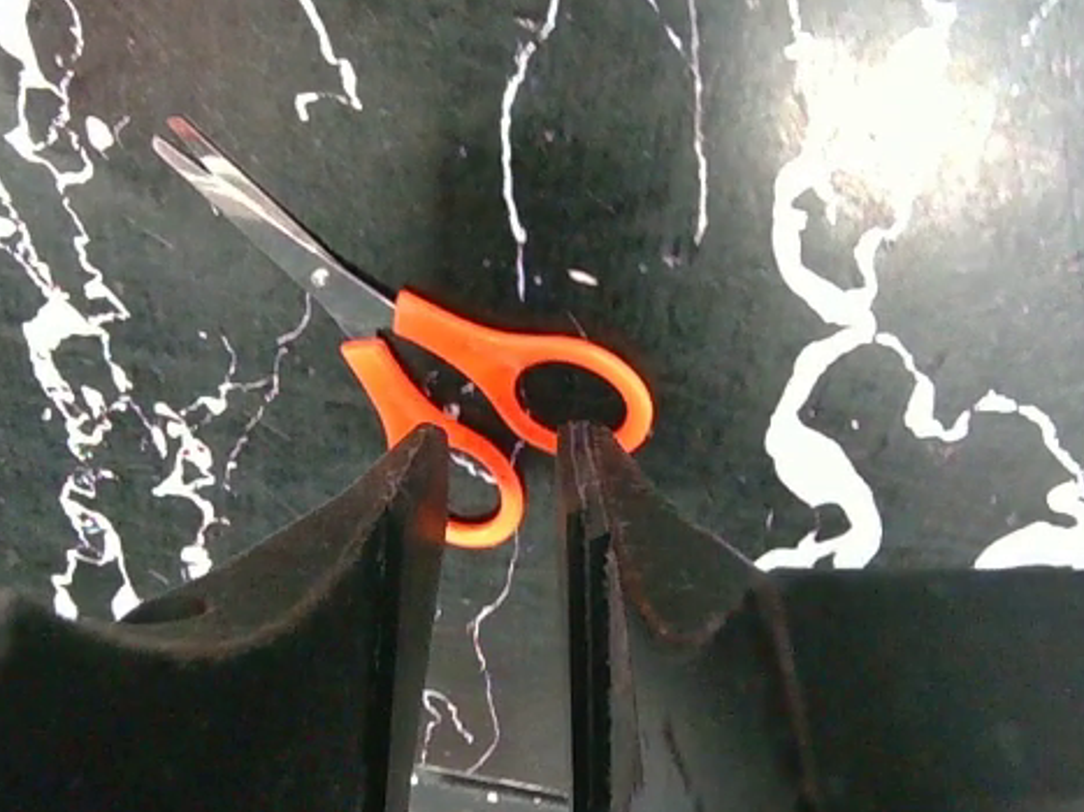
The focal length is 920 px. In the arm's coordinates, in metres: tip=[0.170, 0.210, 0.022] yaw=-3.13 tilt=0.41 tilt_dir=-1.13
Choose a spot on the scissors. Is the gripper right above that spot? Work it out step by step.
Scissors: pixel (502, 379)
Going straight down, the gripper lands at: (511, 404)
Error right in the image ~ -0.001 m
Error up in the image ~ 0.005 m
Image right, in the arm's axes = (cos(yaw), sin(yaw)) = (cos(-3.13), sin(-3.13)) = (-1.000, -0.012)
Image up, in the arm's axes = (-sin(yaw), cos(yaw)) = (0.012, -1.000)
Move = error right * image right + error up * image up = -0.001 * (-1.000, -0.012) + 0.005 * (0.012, -1.000) = (0.001, -0.005) m
Target = tip + move = (0.170, 0.210) + (0.001, -0.005) = (0.171, 0.205) m
Length of the move = sqrt(0.001**2 + (-0.005)**2) = 0.005 m
Lined up (within 0.02 m)? 0.005 < 0.02, so yes
